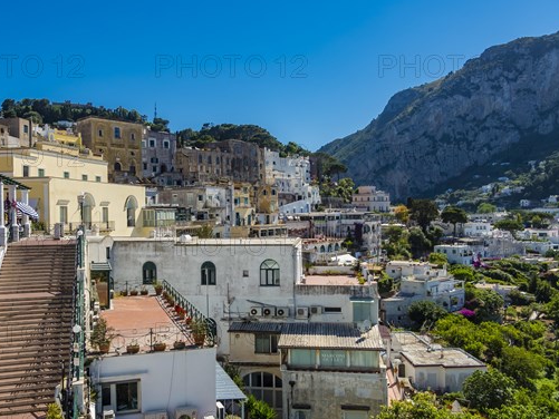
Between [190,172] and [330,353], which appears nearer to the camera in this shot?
[330,353]

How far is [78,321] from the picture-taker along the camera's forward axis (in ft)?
38.6

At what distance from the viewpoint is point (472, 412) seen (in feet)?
85.9

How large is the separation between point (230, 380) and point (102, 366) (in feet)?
17.4

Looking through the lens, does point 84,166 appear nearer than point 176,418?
No

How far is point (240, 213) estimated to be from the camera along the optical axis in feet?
191

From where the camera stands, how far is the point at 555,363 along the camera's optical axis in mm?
44538

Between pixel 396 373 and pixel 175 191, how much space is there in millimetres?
33341

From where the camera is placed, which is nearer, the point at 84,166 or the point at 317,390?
the point at 317,390

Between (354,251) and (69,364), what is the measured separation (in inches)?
2386

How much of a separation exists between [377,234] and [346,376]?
5678 cm

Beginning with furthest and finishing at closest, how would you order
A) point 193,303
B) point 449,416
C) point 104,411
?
1. point 193,303
2. point 449,416
3. point 104,411

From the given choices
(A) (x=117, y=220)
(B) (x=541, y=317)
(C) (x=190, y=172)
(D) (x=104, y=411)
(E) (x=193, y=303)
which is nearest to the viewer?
(D) (x=104, y=411)

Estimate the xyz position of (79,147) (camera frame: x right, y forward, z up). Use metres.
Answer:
(-20.33, 45.94, 6.29)

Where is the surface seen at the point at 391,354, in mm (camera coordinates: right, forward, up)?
(6897, 28485, -9026)

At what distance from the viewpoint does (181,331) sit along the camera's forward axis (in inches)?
524

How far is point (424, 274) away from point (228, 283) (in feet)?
133

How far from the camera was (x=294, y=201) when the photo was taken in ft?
263

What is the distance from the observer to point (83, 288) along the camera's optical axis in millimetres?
13369

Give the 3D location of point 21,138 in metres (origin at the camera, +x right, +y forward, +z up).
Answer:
(-32.66, 56.97, 8.97)

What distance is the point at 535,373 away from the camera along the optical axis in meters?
37.3

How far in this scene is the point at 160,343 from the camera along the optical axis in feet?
38.5

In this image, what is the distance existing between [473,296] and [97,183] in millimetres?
47438
